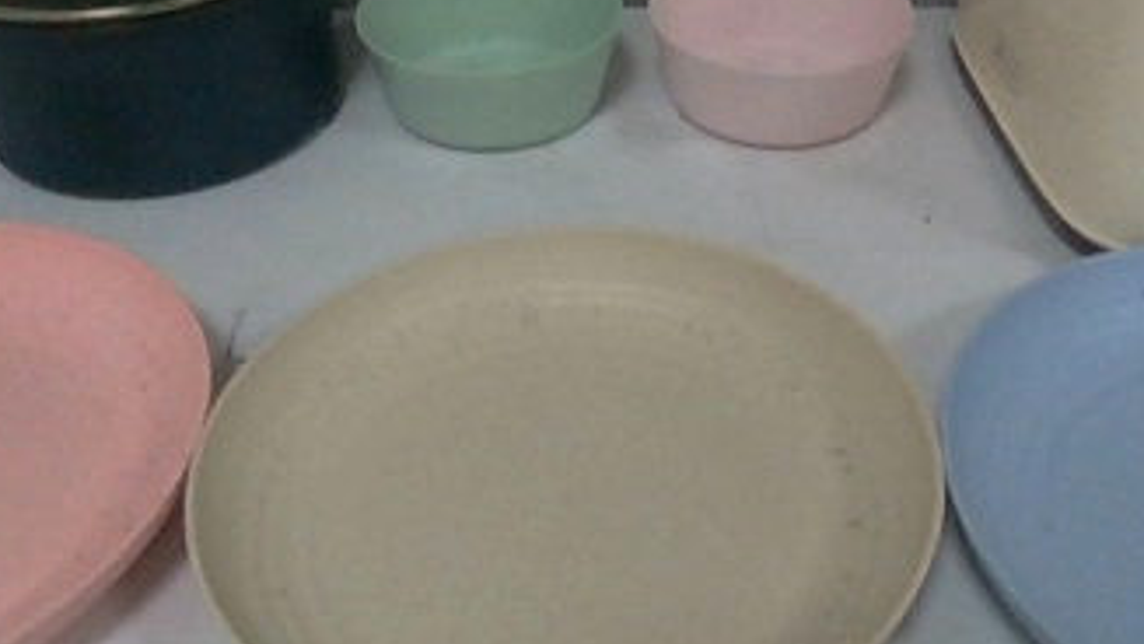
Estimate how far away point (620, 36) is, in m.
0.619
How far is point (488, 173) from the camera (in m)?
0.570
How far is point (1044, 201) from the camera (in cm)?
55.1
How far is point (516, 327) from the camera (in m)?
0.482
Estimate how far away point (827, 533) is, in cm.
40.2
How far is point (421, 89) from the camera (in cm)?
63.3
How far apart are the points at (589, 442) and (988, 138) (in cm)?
26.4
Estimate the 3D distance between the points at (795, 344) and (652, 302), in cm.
5.7
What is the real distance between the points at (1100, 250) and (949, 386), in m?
0.118
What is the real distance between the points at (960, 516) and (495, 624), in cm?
13.8
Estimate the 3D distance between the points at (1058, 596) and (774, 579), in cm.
8.4
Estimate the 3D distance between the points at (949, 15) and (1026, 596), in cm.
34.8
